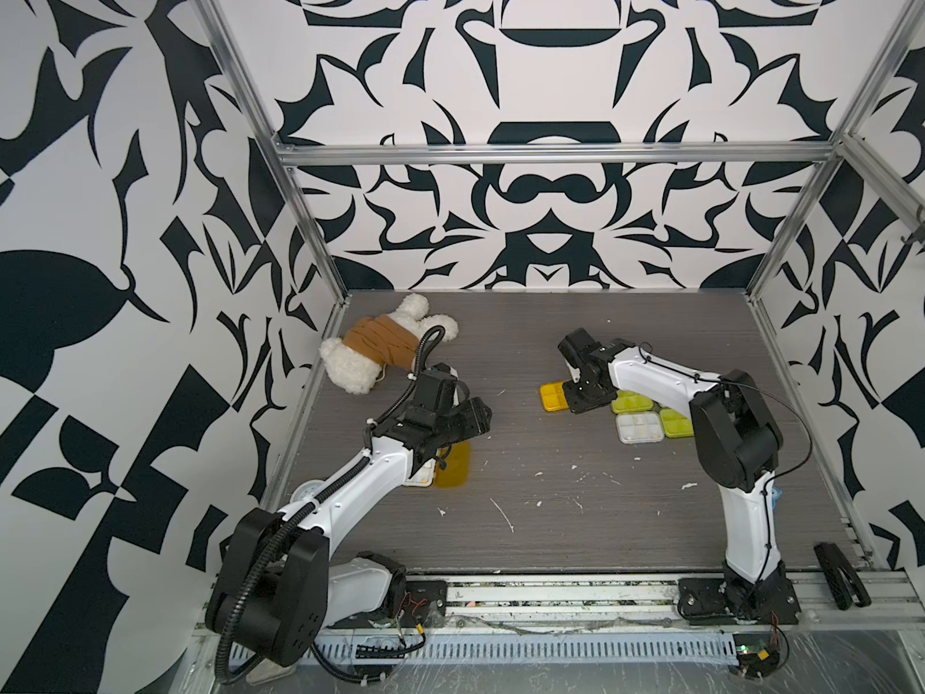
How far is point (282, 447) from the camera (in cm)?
98.7
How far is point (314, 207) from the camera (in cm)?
106.6
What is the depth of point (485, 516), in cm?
85.5
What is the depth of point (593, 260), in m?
1.191
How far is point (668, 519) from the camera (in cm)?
85.3
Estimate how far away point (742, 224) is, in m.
1.120
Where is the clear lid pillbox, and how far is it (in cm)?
(632, 428), 96.1 cm
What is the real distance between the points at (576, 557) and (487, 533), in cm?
17.2
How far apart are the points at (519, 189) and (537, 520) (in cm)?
73.2
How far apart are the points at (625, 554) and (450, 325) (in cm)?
64.4
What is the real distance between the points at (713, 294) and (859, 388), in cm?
44.9
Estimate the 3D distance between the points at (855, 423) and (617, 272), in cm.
64.9
